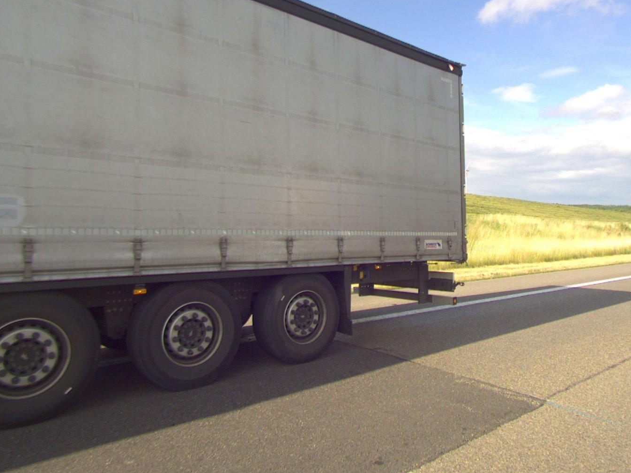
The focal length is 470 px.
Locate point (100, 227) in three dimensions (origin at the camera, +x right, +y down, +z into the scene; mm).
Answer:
(-1765, -71, 3982)

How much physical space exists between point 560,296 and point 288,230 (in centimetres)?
784

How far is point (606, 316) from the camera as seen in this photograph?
25.4ft

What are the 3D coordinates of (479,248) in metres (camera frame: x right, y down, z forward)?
(8.86, 0.64, 24.45)

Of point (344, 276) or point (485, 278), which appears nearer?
point (344, 276)

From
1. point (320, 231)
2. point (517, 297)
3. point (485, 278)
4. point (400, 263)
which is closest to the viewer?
point (320, 231)

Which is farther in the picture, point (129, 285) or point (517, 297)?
point (517, 297)

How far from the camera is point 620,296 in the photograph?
1002cm

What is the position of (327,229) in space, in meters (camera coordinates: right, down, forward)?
(0.14, -0.08, 5.35)

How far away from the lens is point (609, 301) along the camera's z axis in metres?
9.39

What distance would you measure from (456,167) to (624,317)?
3969mm

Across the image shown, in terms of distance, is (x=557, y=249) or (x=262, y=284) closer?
(x=262, y=284)

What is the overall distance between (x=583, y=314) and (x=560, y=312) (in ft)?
1.20

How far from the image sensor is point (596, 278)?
46.0 feet

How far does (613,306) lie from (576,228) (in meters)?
49.6

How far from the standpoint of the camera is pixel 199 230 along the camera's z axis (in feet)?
14.5

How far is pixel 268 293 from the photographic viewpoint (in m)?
5.34

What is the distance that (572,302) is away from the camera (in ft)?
30.1

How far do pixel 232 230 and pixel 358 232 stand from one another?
167 cm

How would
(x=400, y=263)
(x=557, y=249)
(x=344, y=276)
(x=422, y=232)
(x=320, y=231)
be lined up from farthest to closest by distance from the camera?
(x=557, y=249), (x=400, y=263), (x=422, y=232), (x=344, y=276), (x=320, y=231)

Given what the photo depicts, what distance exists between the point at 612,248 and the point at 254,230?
30320 millimetres

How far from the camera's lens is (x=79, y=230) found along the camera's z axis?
12.6 ft

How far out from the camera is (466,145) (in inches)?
277
